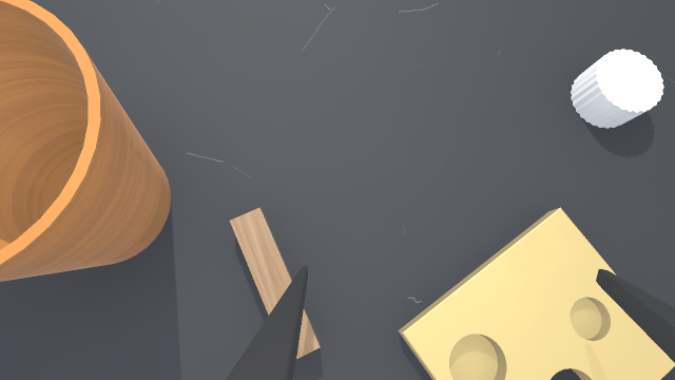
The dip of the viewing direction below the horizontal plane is 76°.
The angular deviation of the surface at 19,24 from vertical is 8°.
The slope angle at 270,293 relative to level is 0°.
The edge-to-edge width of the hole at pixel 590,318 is 2 centimetres.
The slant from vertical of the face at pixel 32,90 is 8°.
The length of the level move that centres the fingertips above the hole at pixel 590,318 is 7 centimetres.
